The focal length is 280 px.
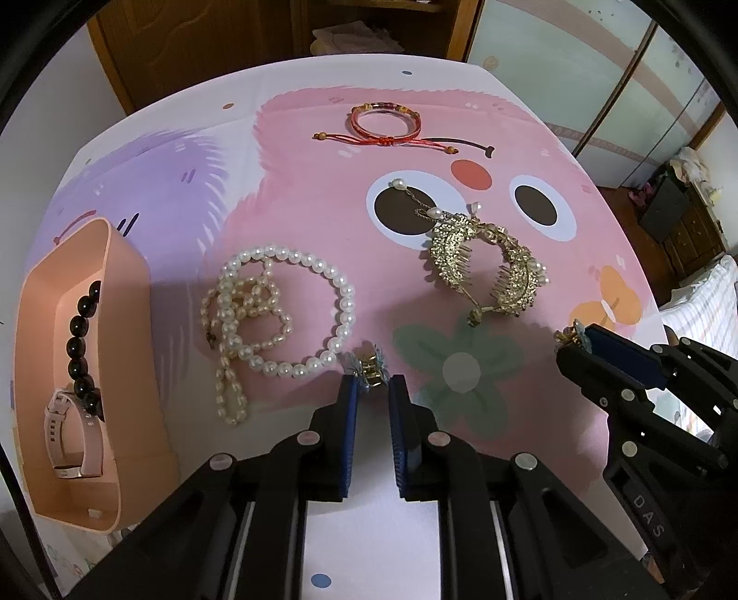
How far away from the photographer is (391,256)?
0.517 feet

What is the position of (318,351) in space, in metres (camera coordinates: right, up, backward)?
(-0.024, -0.019, -0.138)

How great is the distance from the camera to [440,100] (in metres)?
0.229

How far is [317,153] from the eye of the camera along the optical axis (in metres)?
0.184

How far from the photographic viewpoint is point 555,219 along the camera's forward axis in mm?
182

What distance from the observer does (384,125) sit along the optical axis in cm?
20.2

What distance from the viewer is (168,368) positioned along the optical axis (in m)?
0.128

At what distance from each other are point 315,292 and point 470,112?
0.249 meters

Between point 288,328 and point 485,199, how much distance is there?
0.158m

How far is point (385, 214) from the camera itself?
0.550 feet

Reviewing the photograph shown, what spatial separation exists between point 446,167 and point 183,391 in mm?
228

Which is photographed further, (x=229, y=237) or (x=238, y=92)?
(x=238, y=92)

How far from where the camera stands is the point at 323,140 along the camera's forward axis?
0.624ft

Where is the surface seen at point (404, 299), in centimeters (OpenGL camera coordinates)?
(2.0, 0.7, -14.9)

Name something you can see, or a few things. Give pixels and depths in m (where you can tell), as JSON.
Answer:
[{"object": "black bead bracelet", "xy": [79, 343]}, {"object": "pearl necklace", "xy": [277, 314]}, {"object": "pink box", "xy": [134, 286], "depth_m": 0.123}, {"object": "small teal flower hair clip", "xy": [369, 368], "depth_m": 0.133}, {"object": "pink watch", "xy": [69, 429]}, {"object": "red cord bracelet", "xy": [385, 123]}]

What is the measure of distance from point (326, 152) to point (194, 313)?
14.4 cm

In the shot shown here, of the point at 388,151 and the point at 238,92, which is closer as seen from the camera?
the point at 388,151
